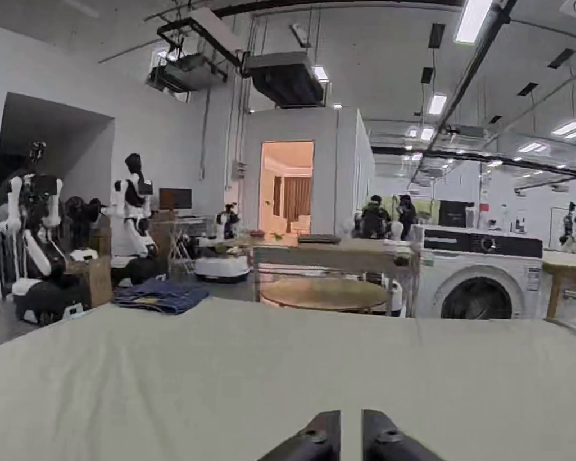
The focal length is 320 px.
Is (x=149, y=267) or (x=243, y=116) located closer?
(x=149, y=267)

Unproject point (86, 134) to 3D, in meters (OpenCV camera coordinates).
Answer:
(-3.391, -1.657, 4.619)

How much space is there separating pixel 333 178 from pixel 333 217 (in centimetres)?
77.8

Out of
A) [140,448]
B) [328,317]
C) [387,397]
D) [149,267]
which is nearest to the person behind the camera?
[140,448]

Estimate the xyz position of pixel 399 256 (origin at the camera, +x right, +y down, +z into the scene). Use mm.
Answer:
(499, 110, 1366)

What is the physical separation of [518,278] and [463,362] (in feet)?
2.787

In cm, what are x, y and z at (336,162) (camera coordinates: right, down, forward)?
(93.2, -136.5, 627.2)

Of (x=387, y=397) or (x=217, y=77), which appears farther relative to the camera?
(x=217, y=77)

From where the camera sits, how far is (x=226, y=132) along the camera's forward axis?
240.41 inches

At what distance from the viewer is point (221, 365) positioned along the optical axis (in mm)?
592

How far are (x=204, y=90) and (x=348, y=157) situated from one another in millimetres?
3282

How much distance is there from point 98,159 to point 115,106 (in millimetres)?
845

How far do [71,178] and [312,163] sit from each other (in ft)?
14.865

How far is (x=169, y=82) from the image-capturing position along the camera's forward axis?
556.8cm

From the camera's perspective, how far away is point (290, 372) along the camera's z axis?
0.571 metres

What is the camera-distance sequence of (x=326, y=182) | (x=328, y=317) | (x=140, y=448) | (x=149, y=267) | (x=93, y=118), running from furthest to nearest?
(x=326, y=182) → (x=93, y=118) → (x=149, y=267) → (x=328, y=317) → (x=140, y=448)

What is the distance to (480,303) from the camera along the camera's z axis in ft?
4.042

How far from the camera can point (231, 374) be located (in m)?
0.557

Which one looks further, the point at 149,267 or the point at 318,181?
the point at 318,181

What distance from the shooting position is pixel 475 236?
119.9 centimetres

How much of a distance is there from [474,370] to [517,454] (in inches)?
10.63

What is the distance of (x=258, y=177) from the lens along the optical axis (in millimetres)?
6743

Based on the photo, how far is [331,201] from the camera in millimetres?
6323
